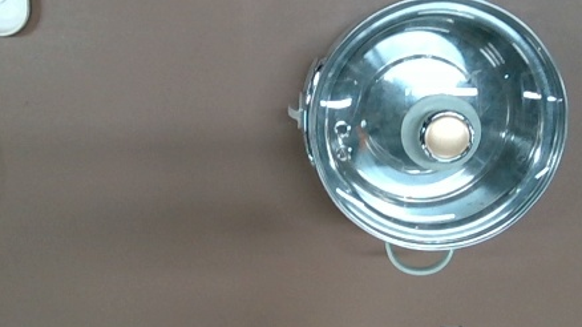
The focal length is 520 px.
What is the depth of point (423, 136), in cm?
43.2
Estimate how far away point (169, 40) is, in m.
0.605
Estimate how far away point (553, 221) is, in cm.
62.3
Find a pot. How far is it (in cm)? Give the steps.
Position in the image: (429, 116)
Edge pixels: (339, 208), (534, 36)
Span in the image = sqrt((534 - 339)^2 + (208 - 36)^2) = 260 px
Real span ≈ 23.9 cm
Depth = focal length * real span / span in the image = 520 * 23.9 / 260 = 47.8 cm
